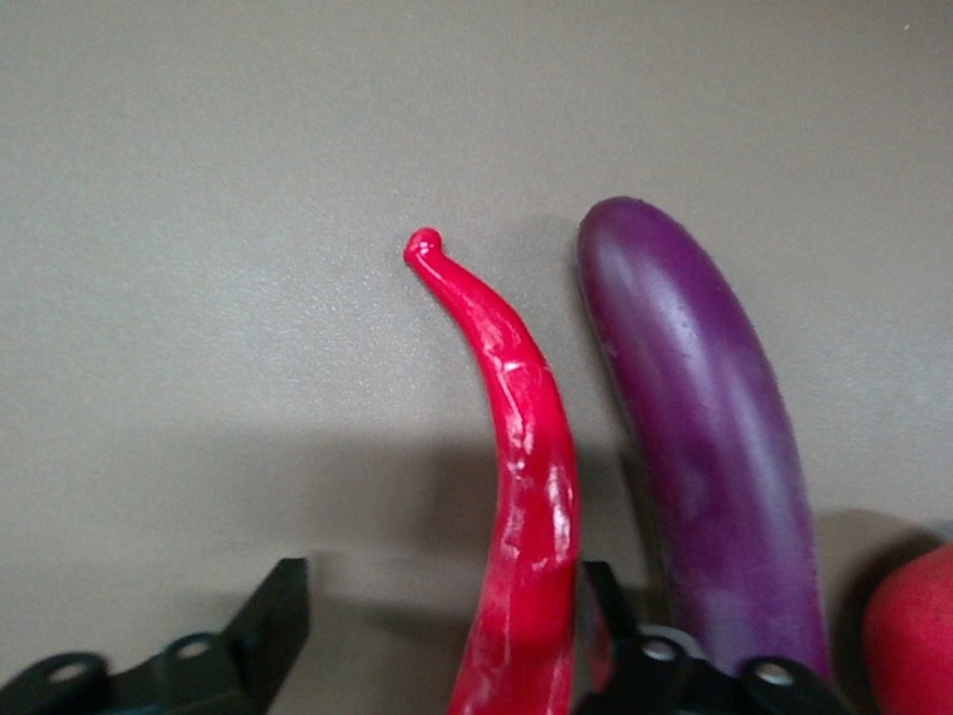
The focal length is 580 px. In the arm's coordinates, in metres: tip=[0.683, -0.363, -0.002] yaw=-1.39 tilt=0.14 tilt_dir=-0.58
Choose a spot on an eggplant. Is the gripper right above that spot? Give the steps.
Eggplant: at (693, 379)
Spot straight below the gripper: (444, 574)
Gap right in the image ≈ 0.062 m
Gap up in the image ≈ 0.057 m
Image right, in the arm's axes = (cos(yaw), sin(yaw)) = (cos(-1.39), sin(-1.39)) = (0.180, -0.984)
Image up, in the arm's axes = (-sin(yaw), cos(yaw)) = (0.984, 0.180)
Move = gap right · image right + gap up · image up = 0.062 · (0.180, -0.984) + 0.057 · (0.984, 0.180) = (0.067, -0.051) m
Target = tip + move = (0.683, -0.363) + (0.067, -0.051) = (0.750, -0.414) m
Distance to move = √(0.067² + (-0.051)²) = 0.084 m
Lined up (within 0.02 m)? 0.084 ≥ 0.02, so no
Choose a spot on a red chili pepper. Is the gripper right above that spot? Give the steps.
Red chili pepper: at (517, 656)
Spot straight below the gripper: (444, 574)
Gap right in the image ≈ 0.018 m
Gap up in the image ≈ -0.013 m
Image right, in the arm's axes = (cos(yaw), sin(yaw)) = (cos(-1.39), sin(-1.39)) = (0.180, -0.984)
Image up, in the arm's axes = (-sin(yaw), cos(yaw)) = (0.984, 0.180)
Move = gap right · image right + gap up · image up = 0.018 · (0.180, -0.984) + (-0.013) · (0.984, 0.180) = (-0.010, -0.020) m
Target = tip + move = (0.683, -0.363) + (-0.010, -0.020) = (0.673, -0.383) m
Distance to move = √((-0.010)² + (-0.020)²) = 0.022 m
Lined up (within 0.02 m)? 0.022 ≥ 0.02, so no
